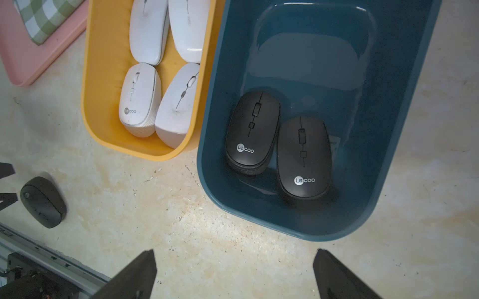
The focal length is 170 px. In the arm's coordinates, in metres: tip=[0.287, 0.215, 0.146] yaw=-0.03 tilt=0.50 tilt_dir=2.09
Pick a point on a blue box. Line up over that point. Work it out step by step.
Blue box: pixel (376, 168)
Where the gripper would land: (262, 200)
Gap right in the picture ≈ 0.105 m
Gap up in the picture ≈ 0.040 m
Picture right, in the arm's axes = (cos(yaw), sin(yaw)) = (cos(-0.03), sin(-0.03)) = (1.000, -0.030)
Picture up, in the arm's axes = (-sin(yaw), cos(yaw)) = (0.030, 1.000)
Move = gap right * picture right + gap up * picture up = 0.105 * (1.000, -0.030) + 0.040 * (0.030, 1.000) = (0.106, 0.037) m
Target = tip + move = (0.287, 0.215) + (0.106, 0.037) = (0.393, 0.252) m
Distance to move = sqrt(0.106^2 + 0.037^2) = 0.112 m
Lined up before the move (within 0.02 m)? 0.112 >= 0.02, so no
